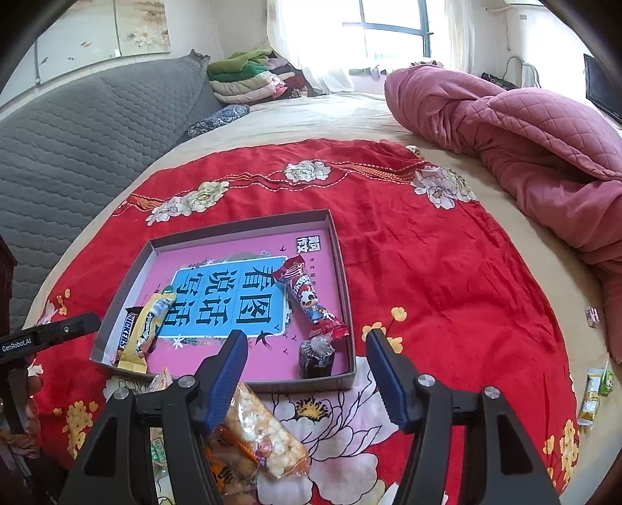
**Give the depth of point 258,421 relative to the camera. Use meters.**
0.134 meters

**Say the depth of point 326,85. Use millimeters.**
1873 millimeters

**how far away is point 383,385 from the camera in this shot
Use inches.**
3.4 inches

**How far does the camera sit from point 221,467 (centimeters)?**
11.6 centimeters

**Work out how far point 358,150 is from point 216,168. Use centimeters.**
35.3 centimeters

